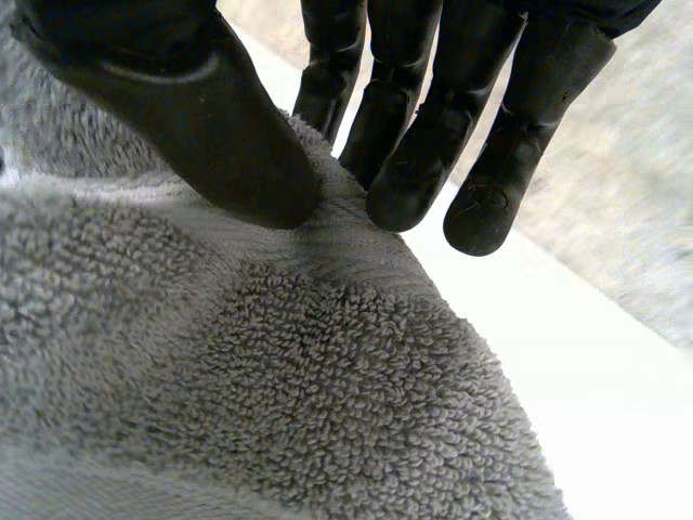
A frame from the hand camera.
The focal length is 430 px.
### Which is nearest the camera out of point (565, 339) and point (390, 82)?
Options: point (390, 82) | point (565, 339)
point (390, 82)

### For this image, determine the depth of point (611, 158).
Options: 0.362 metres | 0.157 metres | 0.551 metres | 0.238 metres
0.551 metres

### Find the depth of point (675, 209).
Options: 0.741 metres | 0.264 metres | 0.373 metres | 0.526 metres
0.526 metres

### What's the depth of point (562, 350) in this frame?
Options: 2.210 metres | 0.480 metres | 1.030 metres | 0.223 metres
0.480 metres

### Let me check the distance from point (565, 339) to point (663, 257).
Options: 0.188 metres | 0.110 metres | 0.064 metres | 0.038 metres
0.188 metres

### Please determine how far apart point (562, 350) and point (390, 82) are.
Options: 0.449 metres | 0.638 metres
0.449 metres

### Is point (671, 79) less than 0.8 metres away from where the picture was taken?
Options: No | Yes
Yes

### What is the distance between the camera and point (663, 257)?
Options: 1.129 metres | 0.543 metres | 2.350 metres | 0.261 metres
0.543 metres

